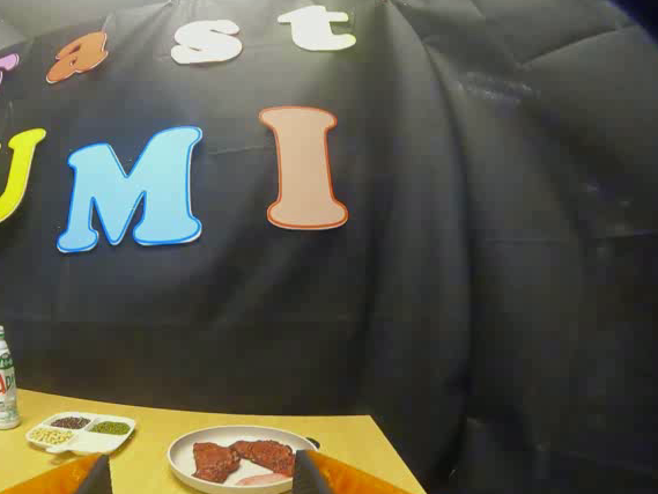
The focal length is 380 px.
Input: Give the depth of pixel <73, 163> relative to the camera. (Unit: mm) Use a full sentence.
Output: Relative to the camera, pixel <73, 163> sits at a depth of 732 millimetres.
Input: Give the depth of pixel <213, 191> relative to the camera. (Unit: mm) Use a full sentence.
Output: Relative to the camera, pixel <213, 191> sits at a depth of 735 millimetres.
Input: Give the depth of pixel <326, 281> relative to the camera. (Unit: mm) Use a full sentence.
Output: Relative to the camera, pixel <326, 281> sits at a depth of 728 millimetres.
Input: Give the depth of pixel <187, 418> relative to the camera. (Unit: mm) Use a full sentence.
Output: Relative to the camera, pixel <187, 418> sits at a depth of 571 millimetres.
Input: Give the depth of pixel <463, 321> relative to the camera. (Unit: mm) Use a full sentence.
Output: Relative to the camera, pixel <463, 321> sits at a depth of 696 millimetres.
